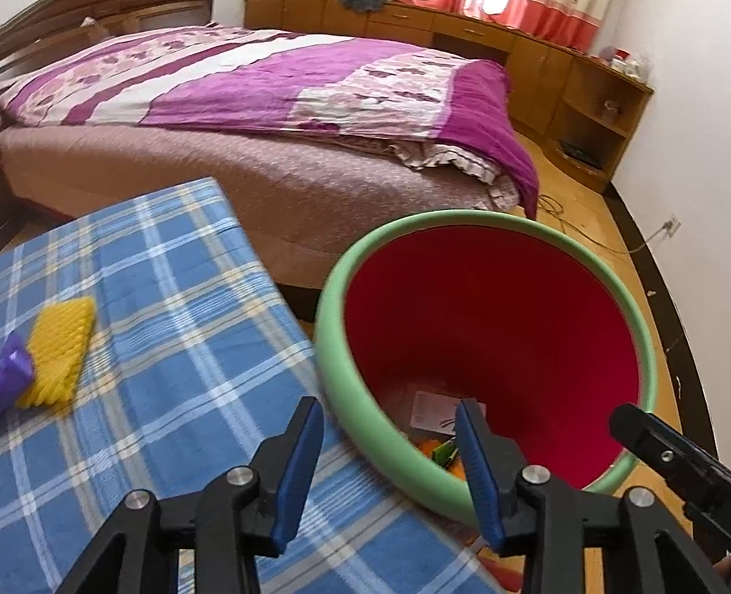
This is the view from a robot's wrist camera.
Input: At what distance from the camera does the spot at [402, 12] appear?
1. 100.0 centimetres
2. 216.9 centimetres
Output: 2.
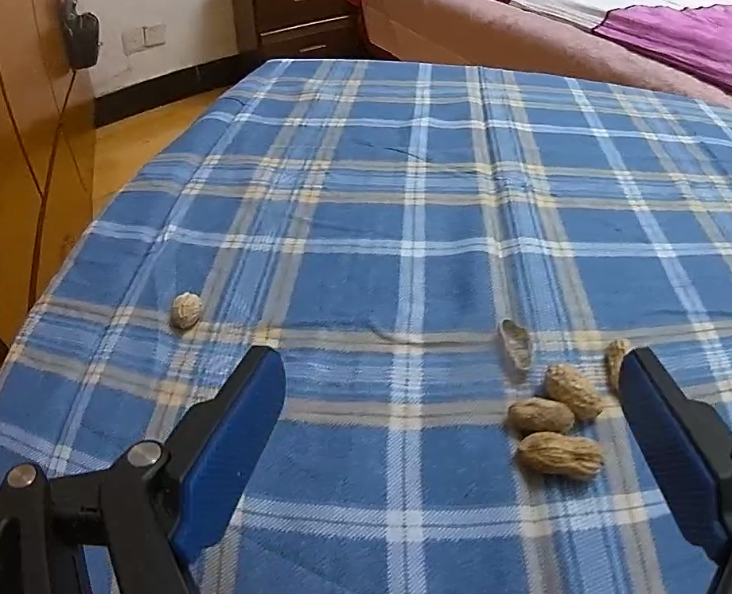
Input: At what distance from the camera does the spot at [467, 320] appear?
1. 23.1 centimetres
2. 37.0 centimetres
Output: 1.
